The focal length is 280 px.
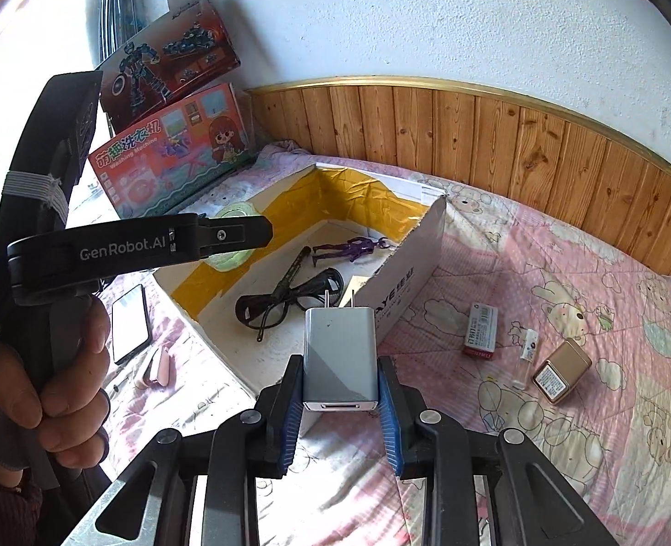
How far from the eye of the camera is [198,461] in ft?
0.196

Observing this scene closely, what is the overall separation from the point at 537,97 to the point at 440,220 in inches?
13.88

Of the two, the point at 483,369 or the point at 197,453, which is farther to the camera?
the point at 483,369

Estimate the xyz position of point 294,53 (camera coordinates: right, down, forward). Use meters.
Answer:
(-0.110, -0.587, 0.580)

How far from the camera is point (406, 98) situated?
1.676ft

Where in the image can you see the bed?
(569, 438)

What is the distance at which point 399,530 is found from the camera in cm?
16.6

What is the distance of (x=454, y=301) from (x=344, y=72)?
0.576 metres

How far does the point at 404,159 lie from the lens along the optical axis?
24.38 inches

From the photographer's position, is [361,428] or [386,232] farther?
[386,232]

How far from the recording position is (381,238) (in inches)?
17.06

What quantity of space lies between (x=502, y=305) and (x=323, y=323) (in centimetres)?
31.0

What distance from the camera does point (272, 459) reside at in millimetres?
62

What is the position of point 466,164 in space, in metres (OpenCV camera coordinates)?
(0.279, -0.236, 0.529)

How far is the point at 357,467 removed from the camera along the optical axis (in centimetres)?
21.9

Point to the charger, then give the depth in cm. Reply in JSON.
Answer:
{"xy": [340, 351], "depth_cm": 11.0}

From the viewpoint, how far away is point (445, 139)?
0.522 meters

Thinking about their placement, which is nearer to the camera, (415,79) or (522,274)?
(522,274)
